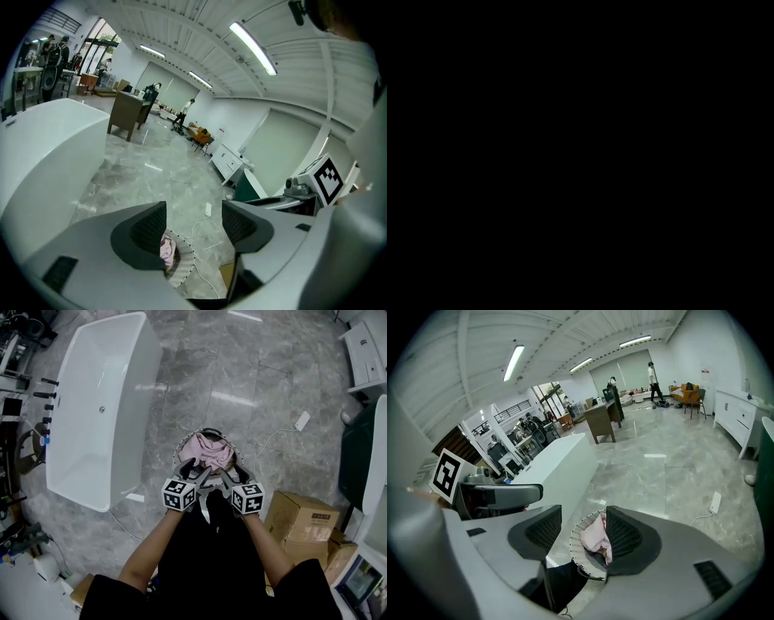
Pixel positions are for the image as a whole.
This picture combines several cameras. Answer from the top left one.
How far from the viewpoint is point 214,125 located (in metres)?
4.230

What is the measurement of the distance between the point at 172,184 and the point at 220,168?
155.6 cm

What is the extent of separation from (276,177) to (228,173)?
45.47 inches

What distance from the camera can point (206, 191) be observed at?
1624 mm

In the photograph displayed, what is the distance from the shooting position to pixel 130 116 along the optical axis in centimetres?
125.3

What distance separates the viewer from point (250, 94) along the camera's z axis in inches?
105.95

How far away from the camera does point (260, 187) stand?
1.605 metres

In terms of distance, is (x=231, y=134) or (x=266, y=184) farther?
(x=231, y=134)

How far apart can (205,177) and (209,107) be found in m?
4.616

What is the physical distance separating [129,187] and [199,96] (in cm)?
547.3

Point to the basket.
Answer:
(182, 266)

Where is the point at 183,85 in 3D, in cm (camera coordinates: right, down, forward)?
(-64.6, -386.2, 423.5)

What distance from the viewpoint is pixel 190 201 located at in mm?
1187

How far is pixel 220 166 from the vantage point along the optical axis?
2.459m

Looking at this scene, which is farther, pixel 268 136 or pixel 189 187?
pixel 268 136

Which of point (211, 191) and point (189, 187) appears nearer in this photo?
point (189, 187)

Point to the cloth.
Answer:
(166, 249)

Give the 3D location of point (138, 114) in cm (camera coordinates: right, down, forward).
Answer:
(-93.2, -67.3, 127.8)

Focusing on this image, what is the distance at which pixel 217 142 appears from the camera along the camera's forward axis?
353.2 centimetres
